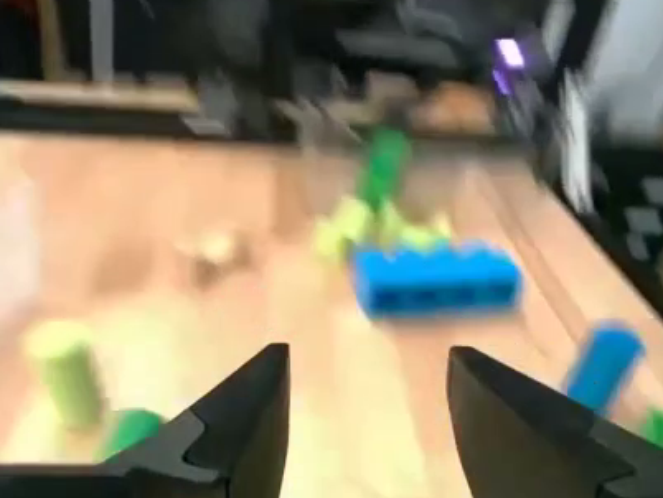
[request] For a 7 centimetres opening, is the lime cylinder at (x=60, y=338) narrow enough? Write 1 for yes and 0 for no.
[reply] 1
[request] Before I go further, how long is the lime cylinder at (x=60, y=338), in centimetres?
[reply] 6.4
